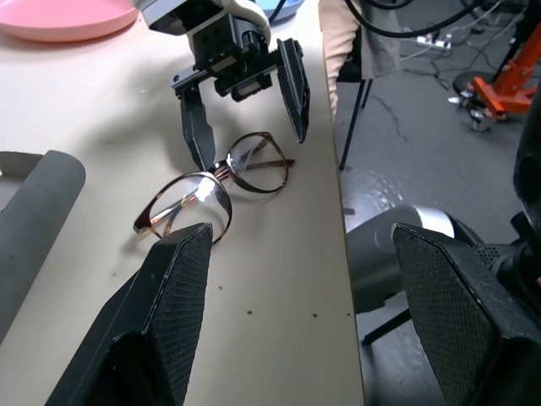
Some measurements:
Find the distance between the point at (111,176) and the camera. Answer in centimeters.
23.9
What's the distance from my viewpoint to the point at (206,142), in centimeters?
25.4
The point at (324,97) to the point at (366,200), how far, in centimeters?
84.5
Could you work out the distance between the point at (172,309) and the point at (153,354), in centimeters?
1.1
Could you estimate how far the point at (172,309) is from the camera, in centimeters?
6.9
closer one? the point at (138,37) / the point at (324,97)
point at (324,97)
Are the camera and the point at (153,354) less than 14 cm apart? Return a boolean.
True
Determine whether the point at (366,200) is located at a distance greater than 200 cm from the camera. Return a boolean.
False
